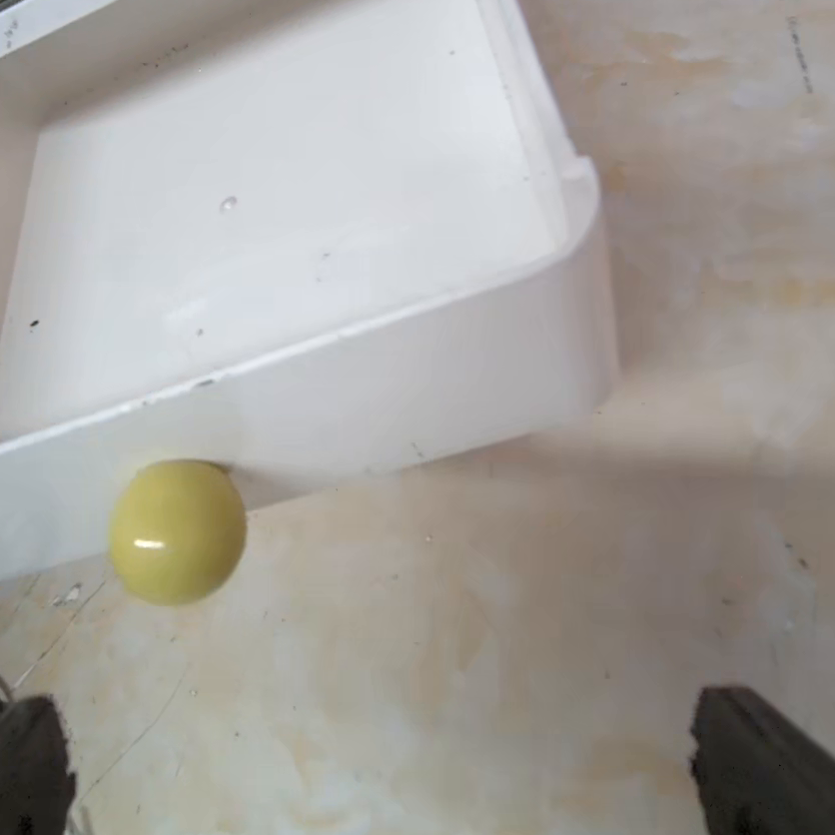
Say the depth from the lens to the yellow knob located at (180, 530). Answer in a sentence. The yellow knob located at (180, 530) sits about 13.7 cm away.
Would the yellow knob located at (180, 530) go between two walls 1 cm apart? No.
